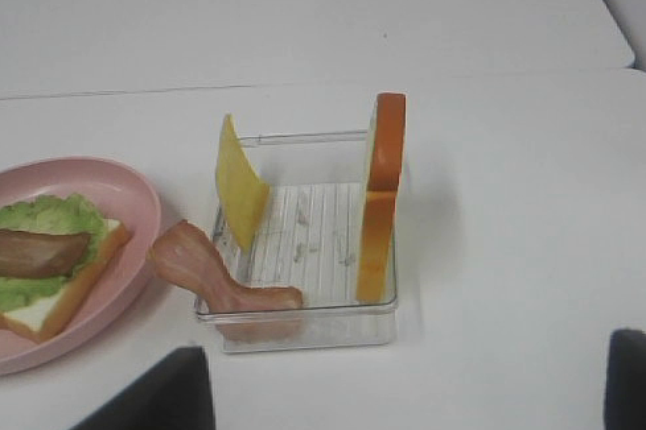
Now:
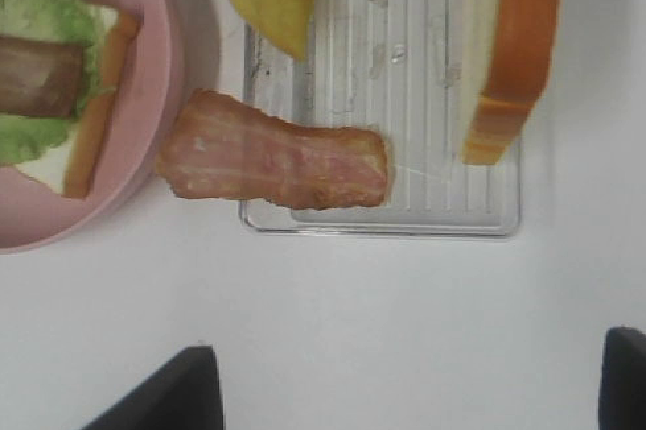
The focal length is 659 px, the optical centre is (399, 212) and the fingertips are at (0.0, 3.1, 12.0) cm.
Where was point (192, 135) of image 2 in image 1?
[175, 243]
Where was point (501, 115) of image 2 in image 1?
[378, 204]
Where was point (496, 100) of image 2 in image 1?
[375, 192]
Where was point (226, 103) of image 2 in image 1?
[200, 236]
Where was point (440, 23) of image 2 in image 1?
[343, 233]
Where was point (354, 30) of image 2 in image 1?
[285, 238]
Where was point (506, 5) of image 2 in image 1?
[377, 146]
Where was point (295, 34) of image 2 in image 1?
[245, 233]
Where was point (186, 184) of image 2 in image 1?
[165, 270]
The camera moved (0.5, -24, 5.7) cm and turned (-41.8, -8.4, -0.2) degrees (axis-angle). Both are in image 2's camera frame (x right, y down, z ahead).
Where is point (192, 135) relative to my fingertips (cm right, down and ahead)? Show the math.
Match in image 1: (175, 243)
Lens distortion: small
Without the rotation = (175, 243) rotated by (41.8, 8.4, 0.2) degrees = (237, -313)
Shift in y = -313 - 135 = -448 px
Pixels from centre = -313 - 212 = -525 px
Depth = (focal length × move down - pixels from centre × move ahead) / shift = (659 × (-24) - (-525) × 5.7) / (-448) = (-15816 - (-2992.5)) / (-448) = -12823.5 / (-448) = 28.6 cm
Right of the camera = (x - centre x) × depth / focal length = (192 - 399) × 28.6 / 659 = -9.0 cm
Down from the camera = (y - centre y) × depth / focal length = (135 - 212) × 28.6 / 659 = -3.3 cm
From the fingertips = (right, down, depth) - fingertips = (-9.0, -3.3, 28.6) - (0.0, 3.1, 12.0) = (-9.0, -6.4, 16.6) cm
Is that point where the fingertips would close? no
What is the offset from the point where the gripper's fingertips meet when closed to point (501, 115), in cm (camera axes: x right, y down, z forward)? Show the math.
Match in image 1: (378, 204)
Lens distortion: small
Without the rotation = (378, 204) rotated by (41.8, 8.4, 0.2) degrees = (491, -395)
Shift in y = -395 - 115 = -510 px
Pixels from centre = -395 - 212 = -607 px
Depth = (focal length × move down - pixels from centre × move ahead) / shift = (659 × (-24) - (-607) × 5.7) / (-510) = (-15816 - (-3459.9)) / (-510) = -12356.1 / (-510) = 24.2 cm
Right of the camera = (x - centre x) × depth / focal length = (501 - 399) × 24.2 / 659 = 3.7 cm
Down from the camera = (y - centre y) × depth / focal length = (115 - 212) × 24.2 / 659 = -3.6 cm
From the fingertips = (right, down, depth) - fingertips = (3.7, -3.6, 24.2) - (0.0, 3.1, 12.0) = (3.7, -6.7, 12.2) cm
Is that point where the fingertips would close? no
